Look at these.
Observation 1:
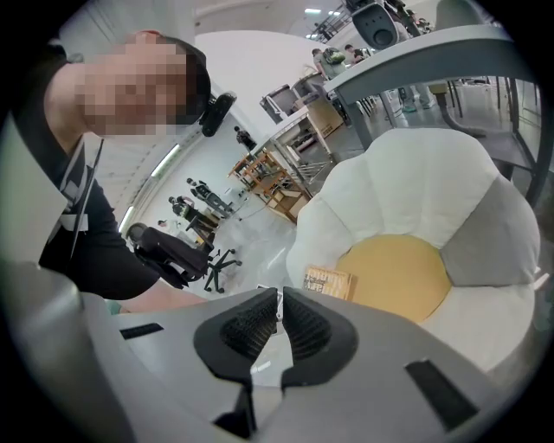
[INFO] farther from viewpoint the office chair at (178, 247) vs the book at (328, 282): The office chair.
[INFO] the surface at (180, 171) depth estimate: 353.0 cm.
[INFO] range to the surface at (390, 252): 39.6 cm.
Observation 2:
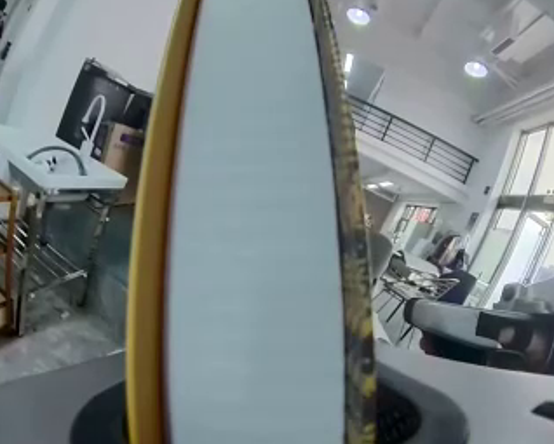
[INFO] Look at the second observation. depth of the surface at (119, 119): 204.9 cm.
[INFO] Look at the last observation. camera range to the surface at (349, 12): 543.3 cm.
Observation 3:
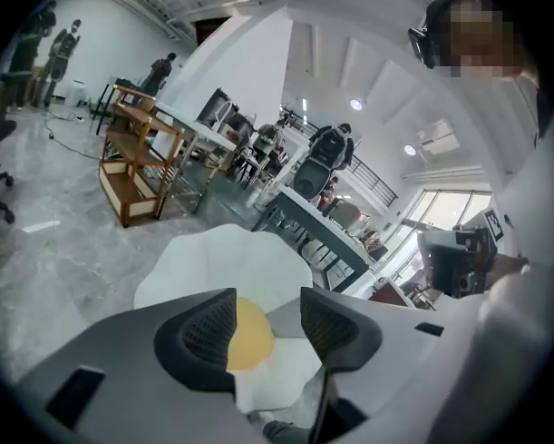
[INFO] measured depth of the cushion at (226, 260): 63.7 cm.
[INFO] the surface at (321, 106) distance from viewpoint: 529.4 cm.
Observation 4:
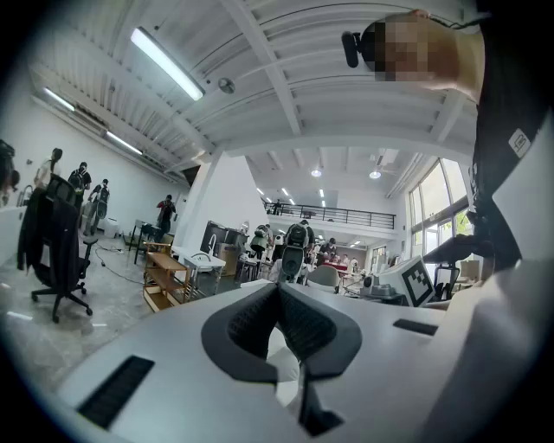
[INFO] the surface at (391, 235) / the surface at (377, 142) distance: 685.5 cm.
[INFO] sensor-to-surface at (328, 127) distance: 160.6 cm.
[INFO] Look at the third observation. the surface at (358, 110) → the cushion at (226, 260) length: 818.8 cm.
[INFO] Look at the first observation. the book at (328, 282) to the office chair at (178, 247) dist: 124.8 cm.
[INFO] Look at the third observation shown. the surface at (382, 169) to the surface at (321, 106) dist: 449.8 cm.
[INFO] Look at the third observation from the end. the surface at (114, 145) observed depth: 187.5 cm.
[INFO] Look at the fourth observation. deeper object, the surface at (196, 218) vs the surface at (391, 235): The surface at (391, 235).
